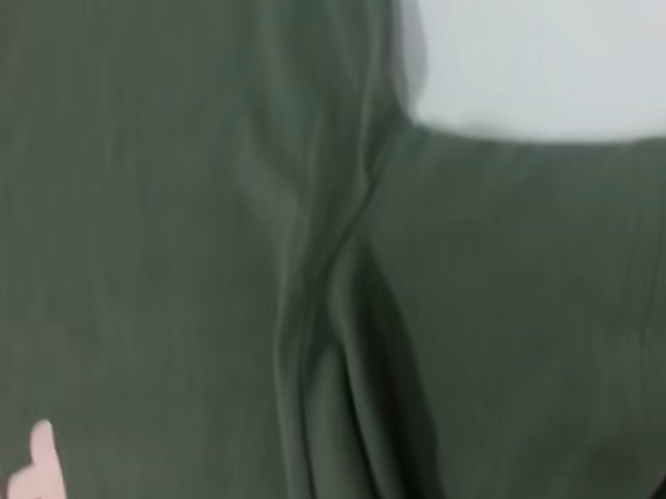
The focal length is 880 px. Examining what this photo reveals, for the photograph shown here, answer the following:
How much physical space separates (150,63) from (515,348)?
19.7cm

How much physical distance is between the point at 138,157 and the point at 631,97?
191 millimetres

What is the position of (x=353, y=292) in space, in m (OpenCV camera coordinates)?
(0.006, 0.013, 0.263)

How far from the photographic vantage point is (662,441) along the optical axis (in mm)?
209

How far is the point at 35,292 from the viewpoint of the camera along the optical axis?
1.191 ft

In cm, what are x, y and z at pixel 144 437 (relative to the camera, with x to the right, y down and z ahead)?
(-6.5, 6.5, 30.8)

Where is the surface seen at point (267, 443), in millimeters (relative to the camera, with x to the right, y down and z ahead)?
(-20, 60, 273)

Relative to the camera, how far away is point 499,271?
24.3cm

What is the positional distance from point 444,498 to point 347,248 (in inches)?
3.09

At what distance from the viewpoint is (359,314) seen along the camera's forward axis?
0.855 feet

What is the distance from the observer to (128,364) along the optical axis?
32.1cm

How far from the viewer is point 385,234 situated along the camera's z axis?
0.868 feet

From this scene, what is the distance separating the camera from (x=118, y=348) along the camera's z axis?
1.069 feet

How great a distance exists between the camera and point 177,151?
331 millimetres

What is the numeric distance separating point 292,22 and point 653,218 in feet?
0.490

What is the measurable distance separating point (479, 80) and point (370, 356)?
8.8cm

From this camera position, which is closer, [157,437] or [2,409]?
[157,437]

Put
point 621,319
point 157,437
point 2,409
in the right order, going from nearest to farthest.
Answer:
point 621,319
point 157,437
point 2,409

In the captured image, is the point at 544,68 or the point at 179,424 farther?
the point at 179,424

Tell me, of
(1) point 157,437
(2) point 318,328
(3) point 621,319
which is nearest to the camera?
(3) point 621,319

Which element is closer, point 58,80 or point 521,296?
point 521,296

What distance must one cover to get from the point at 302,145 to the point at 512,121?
73 mm

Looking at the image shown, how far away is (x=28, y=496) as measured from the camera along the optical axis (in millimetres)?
337
